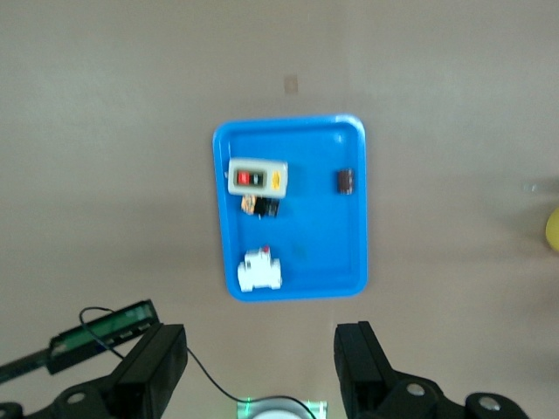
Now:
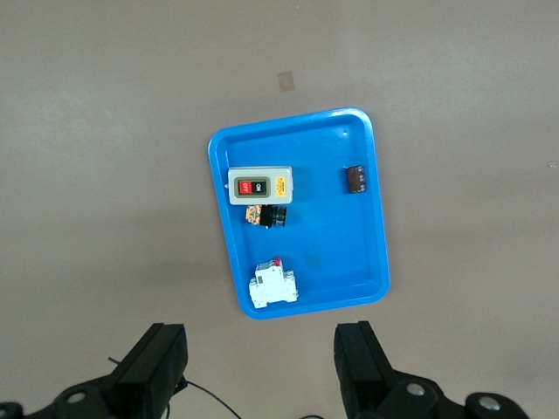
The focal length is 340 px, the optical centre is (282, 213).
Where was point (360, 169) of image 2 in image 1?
[350, 173]
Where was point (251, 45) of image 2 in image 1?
[262, 48]
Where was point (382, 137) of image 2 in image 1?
[373, 145]
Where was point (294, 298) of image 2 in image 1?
[279, 285]
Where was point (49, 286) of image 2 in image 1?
[52, 252]
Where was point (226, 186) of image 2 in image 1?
[226, 175]
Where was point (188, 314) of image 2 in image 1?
[179, 292]
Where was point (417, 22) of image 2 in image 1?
[416, 43]
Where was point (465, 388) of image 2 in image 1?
hidden
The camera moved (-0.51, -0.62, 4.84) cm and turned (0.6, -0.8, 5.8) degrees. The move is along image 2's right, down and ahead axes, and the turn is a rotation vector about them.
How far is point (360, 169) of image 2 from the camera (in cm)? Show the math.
Match in image 1: (350, 173)
Lens distortion: small
Without the rotation = (350, 173) rotated by (-0.6, 0.8, -5.8) degrees = (351, 170)
Shift in x = 351 − 360 = -9 px, too small to triangulate
Estimated depth ≈ 54.7 cm
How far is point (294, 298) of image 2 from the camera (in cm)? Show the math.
Match in image 1: (279, 285)
Lens distortion: small
Without the rotation = (279, 285) rotated by (-0.6, 0.8, -5.8) degrees = (291, 288)
Shift in y = 288 − 298 = -10 px
Pixels from centre = 288 − 213 = 75 px
Depth = (focal length × move down − pixels from centre × move ahead) ÷ shift = (340 × (-0.62) − 75 × 4.84) ÷ (-10) = (-210.8 − 363) ÷ (-10) = -573.8 ÷ (-10) = 57.4 cm
